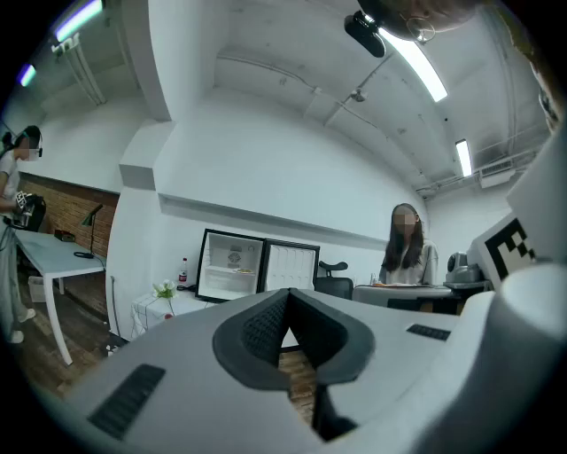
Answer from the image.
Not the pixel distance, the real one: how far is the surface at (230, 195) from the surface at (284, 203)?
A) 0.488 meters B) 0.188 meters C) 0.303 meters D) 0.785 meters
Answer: A)
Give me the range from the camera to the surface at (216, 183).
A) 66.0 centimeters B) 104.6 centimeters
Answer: B)
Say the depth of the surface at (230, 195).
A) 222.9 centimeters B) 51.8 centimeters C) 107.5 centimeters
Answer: C)
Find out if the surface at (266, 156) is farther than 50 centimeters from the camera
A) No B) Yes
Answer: B)
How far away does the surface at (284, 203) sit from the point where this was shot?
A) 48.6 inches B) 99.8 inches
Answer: A)
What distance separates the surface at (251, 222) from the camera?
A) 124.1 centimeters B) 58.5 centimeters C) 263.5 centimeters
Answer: A)
